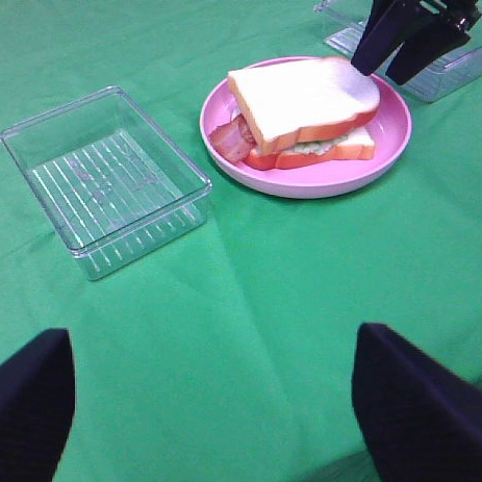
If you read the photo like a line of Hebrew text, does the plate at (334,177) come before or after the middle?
before
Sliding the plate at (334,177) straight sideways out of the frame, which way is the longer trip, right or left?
left
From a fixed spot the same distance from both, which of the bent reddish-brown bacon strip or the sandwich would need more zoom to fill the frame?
the bent reddish-brown bacon strip
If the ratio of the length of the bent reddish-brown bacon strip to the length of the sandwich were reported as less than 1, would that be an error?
no
